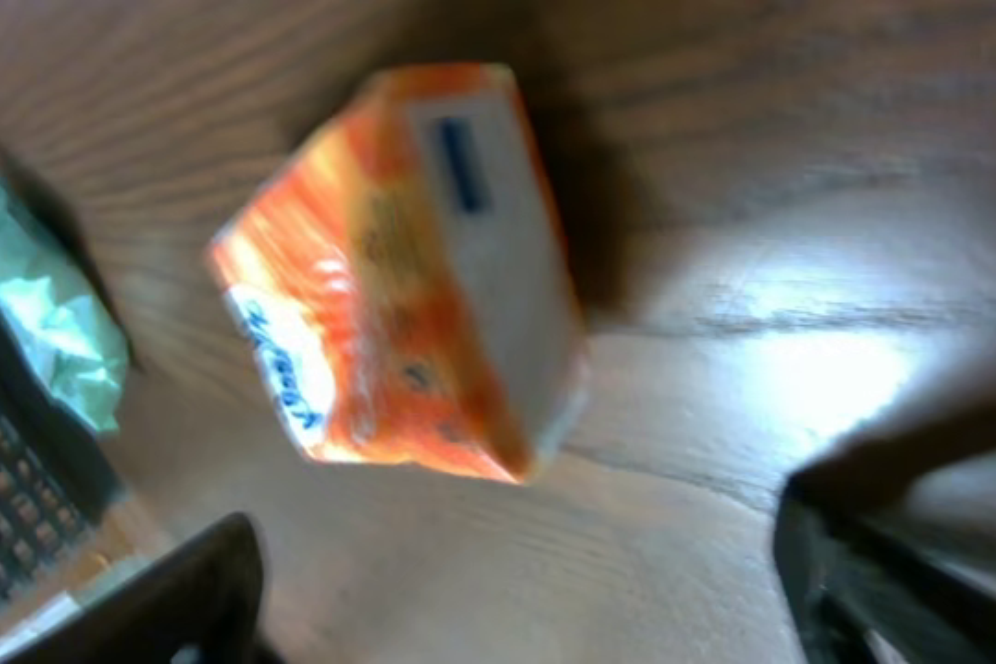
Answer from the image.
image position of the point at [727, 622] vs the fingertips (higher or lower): Lower.
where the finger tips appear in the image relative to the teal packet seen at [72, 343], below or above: Below.
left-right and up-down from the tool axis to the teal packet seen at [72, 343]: 20.5 centimeters to the left, 5.2 centimeters down.
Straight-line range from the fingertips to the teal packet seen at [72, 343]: 27.8 centimeters.
